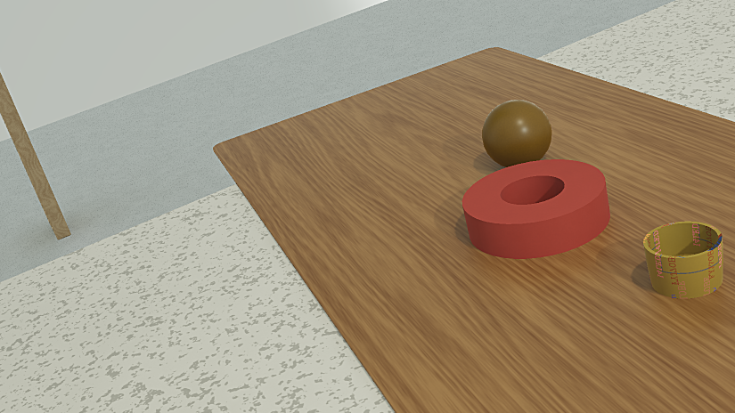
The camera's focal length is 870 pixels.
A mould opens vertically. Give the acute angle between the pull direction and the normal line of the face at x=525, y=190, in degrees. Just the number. 90
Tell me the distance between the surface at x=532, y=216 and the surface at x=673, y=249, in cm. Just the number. 6.5
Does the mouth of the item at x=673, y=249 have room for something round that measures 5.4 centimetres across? No.
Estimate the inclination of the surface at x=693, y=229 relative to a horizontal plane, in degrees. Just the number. 89
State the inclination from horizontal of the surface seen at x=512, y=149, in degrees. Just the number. 86
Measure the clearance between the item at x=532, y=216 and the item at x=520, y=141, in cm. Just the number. 2.1
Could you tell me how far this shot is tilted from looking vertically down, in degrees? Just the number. 66
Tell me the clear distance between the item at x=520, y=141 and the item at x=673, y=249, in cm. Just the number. 12.7
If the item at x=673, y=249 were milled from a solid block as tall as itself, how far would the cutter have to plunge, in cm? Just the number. 1.5
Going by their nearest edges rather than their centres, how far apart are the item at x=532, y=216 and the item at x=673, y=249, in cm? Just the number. 4.2
